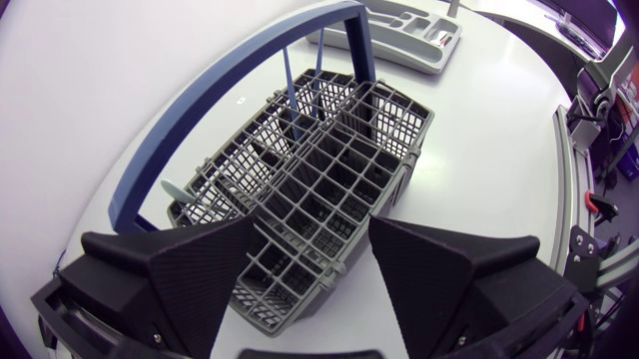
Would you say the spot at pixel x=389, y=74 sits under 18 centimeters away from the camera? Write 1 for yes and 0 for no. 0
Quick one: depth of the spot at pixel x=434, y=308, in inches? 1.8 inches
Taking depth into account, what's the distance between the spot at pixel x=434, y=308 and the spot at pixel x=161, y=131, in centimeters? 11.4 centimeters
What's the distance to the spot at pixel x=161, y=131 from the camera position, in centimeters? 7.8 centimeters
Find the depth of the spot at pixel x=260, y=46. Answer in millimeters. 93 millimeters
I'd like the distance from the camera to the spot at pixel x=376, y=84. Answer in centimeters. 18.8 centimeters
